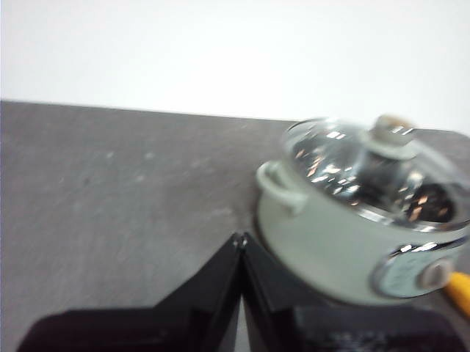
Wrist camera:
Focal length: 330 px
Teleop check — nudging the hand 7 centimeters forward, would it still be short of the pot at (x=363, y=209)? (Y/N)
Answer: Y
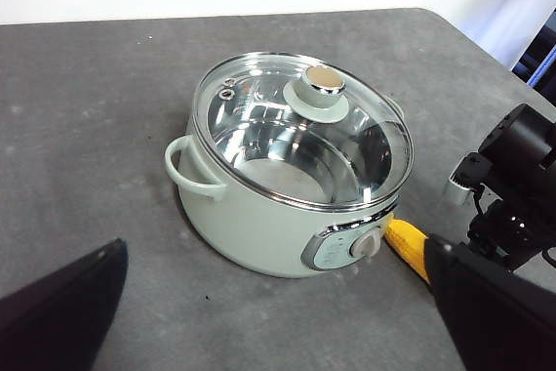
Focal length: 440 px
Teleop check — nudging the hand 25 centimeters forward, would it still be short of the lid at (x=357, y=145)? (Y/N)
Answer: Y
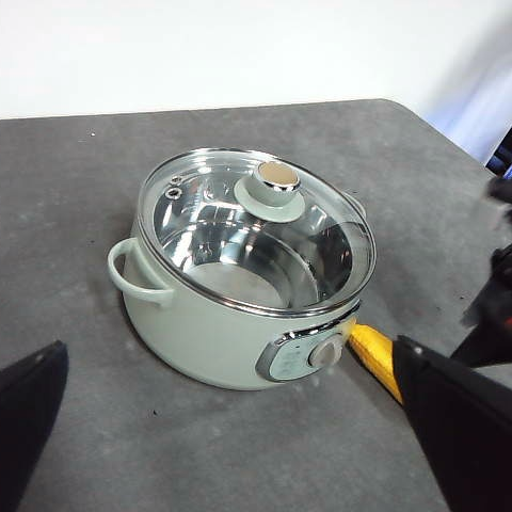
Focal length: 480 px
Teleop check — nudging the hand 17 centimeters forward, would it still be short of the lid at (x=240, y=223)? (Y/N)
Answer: Y
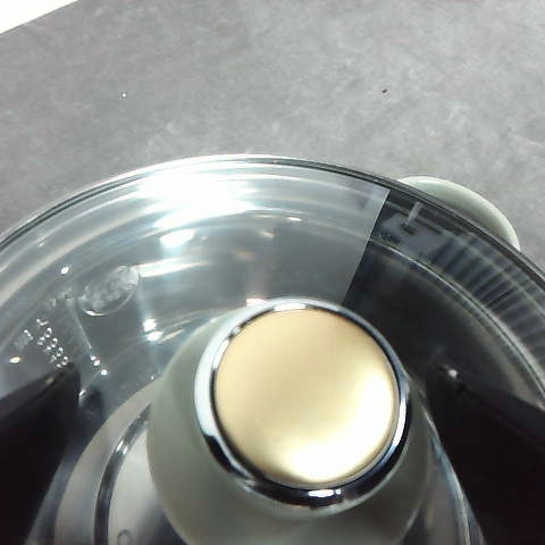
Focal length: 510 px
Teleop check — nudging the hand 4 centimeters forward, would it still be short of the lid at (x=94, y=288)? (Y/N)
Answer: Y
